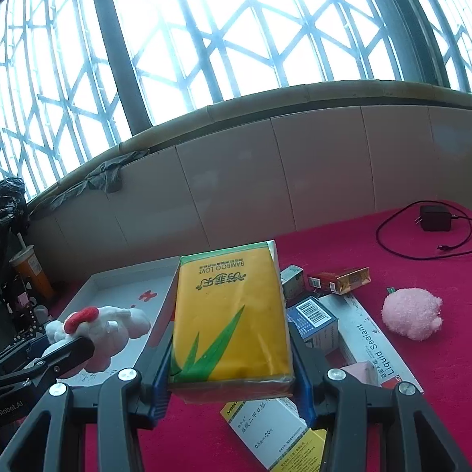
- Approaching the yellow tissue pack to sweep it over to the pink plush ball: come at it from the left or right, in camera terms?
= left
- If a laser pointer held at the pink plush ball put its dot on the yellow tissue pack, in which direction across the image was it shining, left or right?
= left
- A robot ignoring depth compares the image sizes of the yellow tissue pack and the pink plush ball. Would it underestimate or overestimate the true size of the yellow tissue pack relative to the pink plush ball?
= overestimate
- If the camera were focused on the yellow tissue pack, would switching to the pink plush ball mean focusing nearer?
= no
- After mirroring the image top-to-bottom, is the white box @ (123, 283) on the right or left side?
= left
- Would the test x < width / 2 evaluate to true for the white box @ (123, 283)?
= yes
